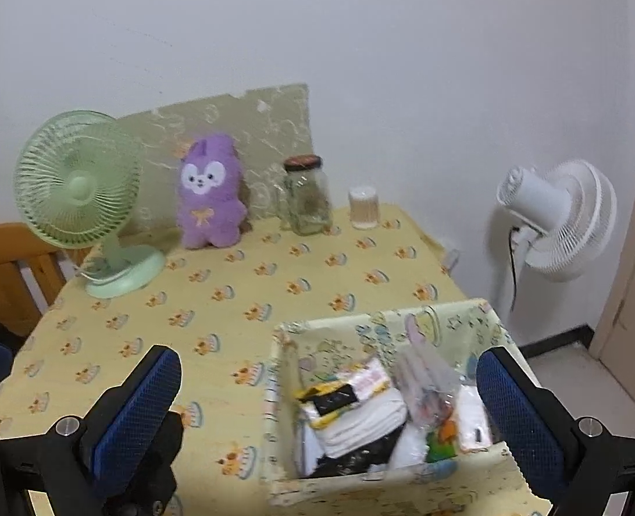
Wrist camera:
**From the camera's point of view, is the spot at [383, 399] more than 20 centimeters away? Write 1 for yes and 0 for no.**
1

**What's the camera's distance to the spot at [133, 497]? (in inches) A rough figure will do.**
The camera is 3 inches from the spot at [133, 497].

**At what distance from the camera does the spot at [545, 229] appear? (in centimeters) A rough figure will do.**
68 centimeters from the camera.

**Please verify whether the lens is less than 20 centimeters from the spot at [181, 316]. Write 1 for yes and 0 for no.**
0

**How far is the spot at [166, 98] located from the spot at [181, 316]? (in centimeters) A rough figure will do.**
Around 45 centimeters.

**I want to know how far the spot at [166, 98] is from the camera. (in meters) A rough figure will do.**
It's 0.64 meters away.

